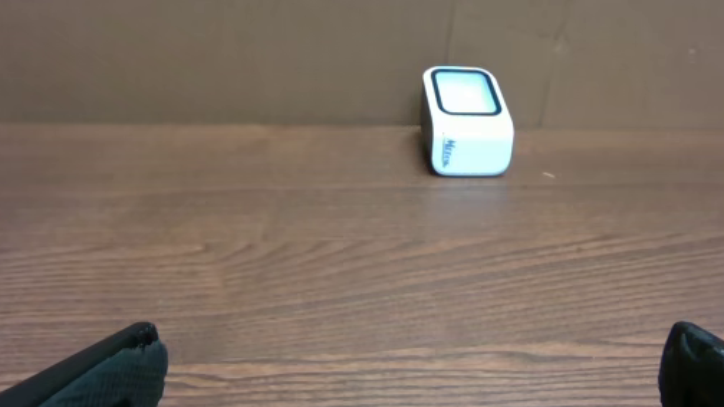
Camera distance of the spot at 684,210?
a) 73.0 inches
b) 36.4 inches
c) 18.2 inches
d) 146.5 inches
c
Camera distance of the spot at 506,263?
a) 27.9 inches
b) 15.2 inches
b
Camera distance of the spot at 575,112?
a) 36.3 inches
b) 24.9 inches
b
